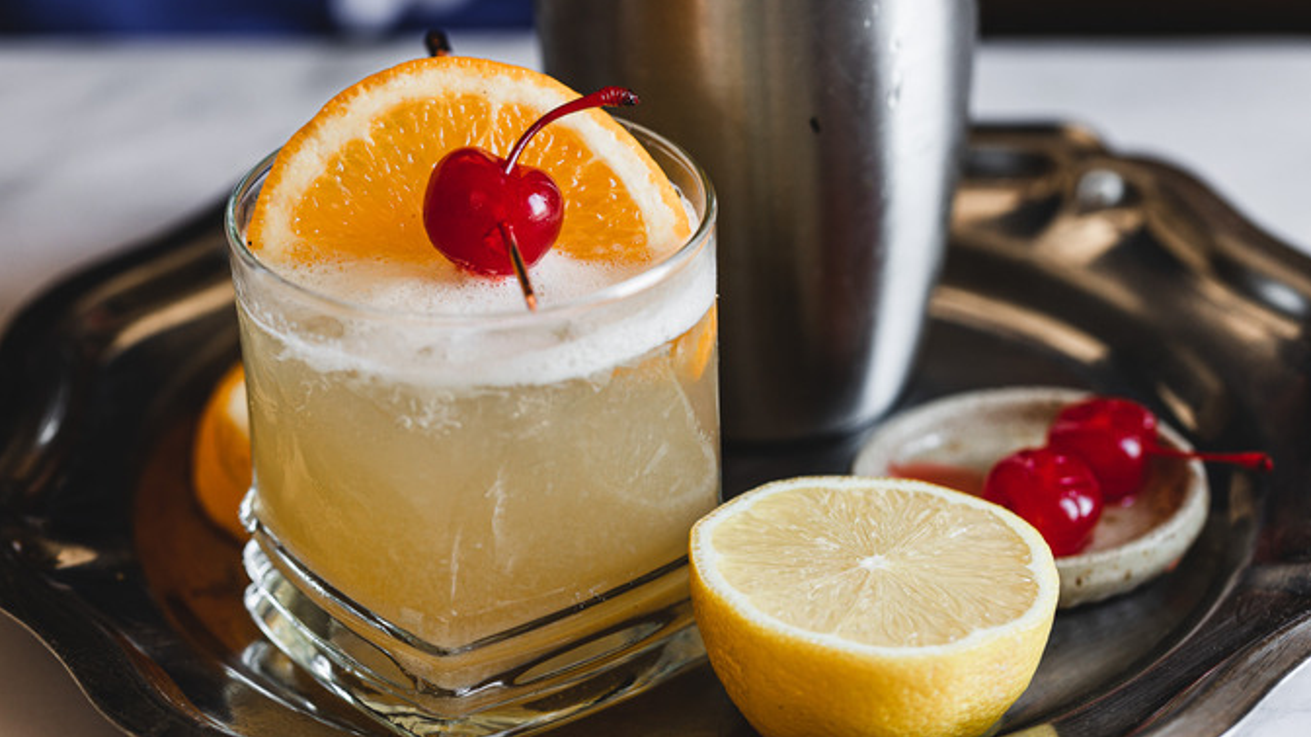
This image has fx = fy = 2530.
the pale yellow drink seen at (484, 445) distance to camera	43.2 centimeters
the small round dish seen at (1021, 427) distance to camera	53.8 centimeters
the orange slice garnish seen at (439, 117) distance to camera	45.4 centimeters
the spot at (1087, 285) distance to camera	60.7 centimeters
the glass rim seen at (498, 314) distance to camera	42.0 centimeters
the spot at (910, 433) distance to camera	53.3 centimeters
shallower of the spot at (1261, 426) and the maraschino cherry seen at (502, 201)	The maraschino cherry seen at (502, 201)
